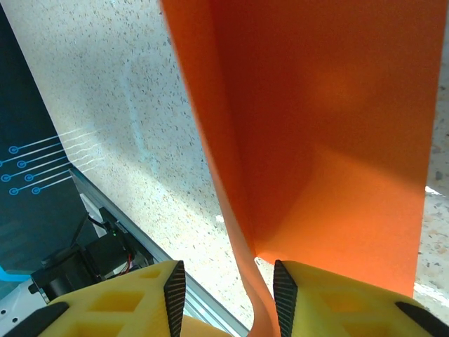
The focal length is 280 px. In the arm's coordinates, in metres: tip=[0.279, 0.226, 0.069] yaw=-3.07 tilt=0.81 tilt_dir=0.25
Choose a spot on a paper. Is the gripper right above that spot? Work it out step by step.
Paper: pixel (330, 140)
Where the gripper would land: (324, 193)
Gap right in the image ≈ -0.003 m
Gap up in the image ≈ 0.026 m
Image right, in the arm's axes = (cos(yaw), sin(yaw)) = (cos(-3.07), sin(-3.07)) = (-0.997, -0.072)
Image up, in the arm's axes = (-sin(yaw), cos(yaw)) = (0.072, -0.997)
Move = gap right × image right + gap up × image up = -0.003 × (-0.997, -0.072) + 0.026 × (0.072, -0.997) = (0.005, -0.026) m
Target = tip + move = (0.279, 0.226) + (0.005, -0.026) = (0.284, 0.200) m
Distance to move = √(0.005² + (-0.026)²) = 0.026 m
Lined up (within 0.02 m)? 0.026 ≥ 0.02, so no
